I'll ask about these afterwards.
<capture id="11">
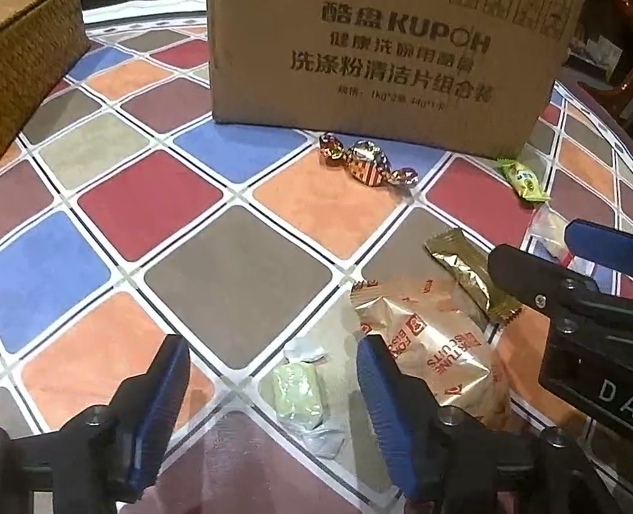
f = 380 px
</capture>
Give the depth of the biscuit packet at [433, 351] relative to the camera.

About 12.5 centimeters

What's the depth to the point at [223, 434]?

About 13.1 centimeters

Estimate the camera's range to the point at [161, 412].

About 7.9 centimeters

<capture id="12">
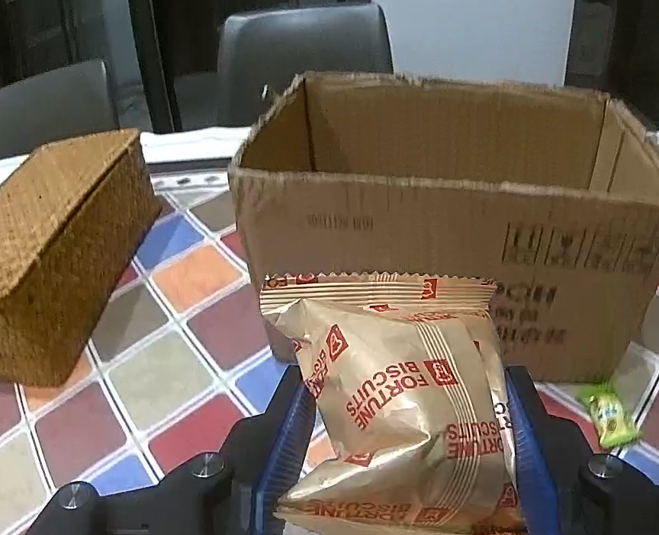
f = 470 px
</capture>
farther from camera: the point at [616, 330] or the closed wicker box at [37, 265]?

The closed wicker box at [37, 265]

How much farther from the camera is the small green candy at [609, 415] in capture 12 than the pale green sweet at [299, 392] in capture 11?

10.4 centimeters

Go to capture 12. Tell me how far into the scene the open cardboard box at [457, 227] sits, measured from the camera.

About 21.1 centimeters

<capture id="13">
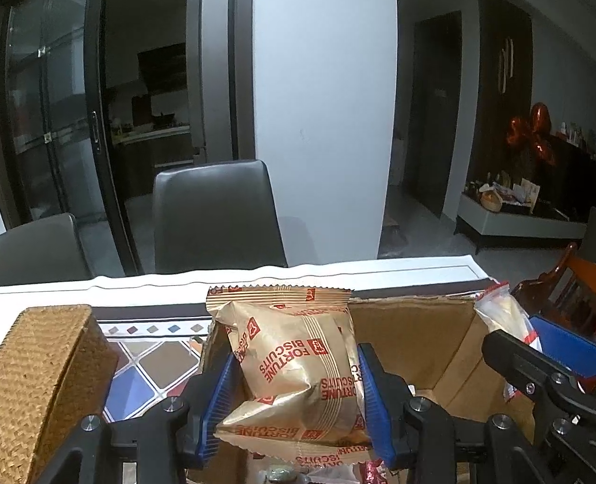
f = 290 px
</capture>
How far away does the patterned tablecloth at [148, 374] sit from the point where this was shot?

About 31.4 centimeters

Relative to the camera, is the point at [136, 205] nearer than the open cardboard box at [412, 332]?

Nope

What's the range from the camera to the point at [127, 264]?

About 144.0 centimeters

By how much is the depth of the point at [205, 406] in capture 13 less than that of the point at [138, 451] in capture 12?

20.4 centimeters

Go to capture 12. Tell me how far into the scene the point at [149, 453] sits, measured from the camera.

About 27.5 centimeters

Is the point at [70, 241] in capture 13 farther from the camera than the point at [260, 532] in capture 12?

Yep

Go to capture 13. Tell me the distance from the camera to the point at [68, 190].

About 120.0 centimeters

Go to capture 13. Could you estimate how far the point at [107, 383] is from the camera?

About 28.3 centimeters

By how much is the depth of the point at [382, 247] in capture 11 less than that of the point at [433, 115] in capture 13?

238.7 centimeters

